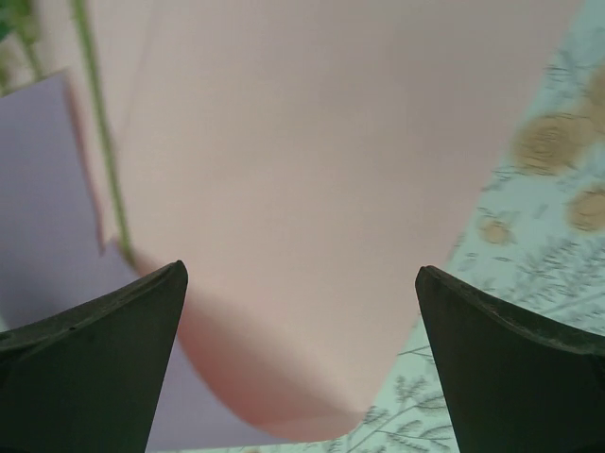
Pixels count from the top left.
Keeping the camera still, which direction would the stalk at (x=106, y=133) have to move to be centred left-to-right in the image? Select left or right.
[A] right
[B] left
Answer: A
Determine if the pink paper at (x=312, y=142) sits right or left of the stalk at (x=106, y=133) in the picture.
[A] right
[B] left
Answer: A
